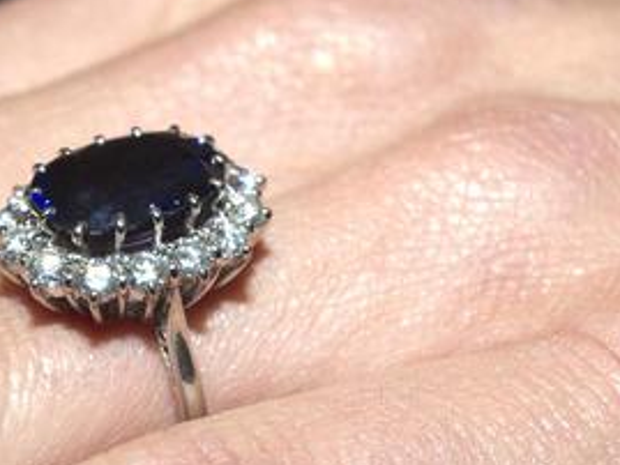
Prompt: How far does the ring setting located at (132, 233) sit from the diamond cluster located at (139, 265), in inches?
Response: 0.1 inches

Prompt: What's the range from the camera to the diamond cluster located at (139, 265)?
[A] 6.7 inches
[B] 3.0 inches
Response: A

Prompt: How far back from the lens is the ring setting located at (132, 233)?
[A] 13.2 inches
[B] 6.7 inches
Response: B

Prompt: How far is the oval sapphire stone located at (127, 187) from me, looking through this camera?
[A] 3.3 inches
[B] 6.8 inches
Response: B

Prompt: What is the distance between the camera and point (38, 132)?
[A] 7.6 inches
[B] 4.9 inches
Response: A

